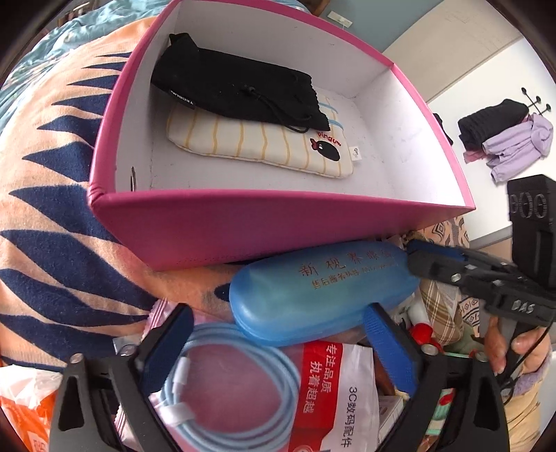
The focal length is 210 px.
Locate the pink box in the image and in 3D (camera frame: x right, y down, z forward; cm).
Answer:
[243,229], at (-1.2, -0.5, 6.8)

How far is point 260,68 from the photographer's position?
0.170 metres

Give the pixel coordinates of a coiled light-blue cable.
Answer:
(240, 393)

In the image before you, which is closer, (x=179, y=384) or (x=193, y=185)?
(x=179, y=384)

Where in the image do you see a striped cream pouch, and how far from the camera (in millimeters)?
(263, 142), 161 millimeters

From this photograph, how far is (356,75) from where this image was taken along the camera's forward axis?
0.224m

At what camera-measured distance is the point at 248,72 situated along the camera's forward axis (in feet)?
0.531

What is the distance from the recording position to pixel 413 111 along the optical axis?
20.1 centimetres

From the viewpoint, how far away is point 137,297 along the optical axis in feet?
0.360

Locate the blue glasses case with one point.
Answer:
(312, 288)

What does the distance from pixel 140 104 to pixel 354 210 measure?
10.7 centimetres

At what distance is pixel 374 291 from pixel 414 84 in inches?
86.01

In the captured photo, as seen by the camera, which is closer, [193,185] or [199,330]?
[199,330]

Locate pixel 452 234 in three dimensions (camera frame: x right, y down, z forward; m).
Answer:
(0.375, -0.024, 0.351)

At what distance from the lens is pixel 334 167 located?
0.636 feet

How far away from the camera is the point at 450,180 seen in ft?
0.597

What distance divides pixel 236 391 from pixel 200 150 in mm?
162

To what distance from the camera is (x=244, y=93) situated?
0.154 meters

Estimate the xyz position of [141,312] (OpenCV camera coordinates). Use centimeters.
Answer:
(-8.6, 4.2, 10.9)

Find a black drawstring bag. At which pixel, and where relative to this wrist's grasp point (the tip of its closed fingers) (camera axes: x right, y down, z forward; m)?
(236, 87), offset (-0.038, -0.176, 0.020)

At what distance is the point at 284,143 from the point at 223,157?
2.13 inches

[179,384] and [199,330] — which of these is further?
[199,330]
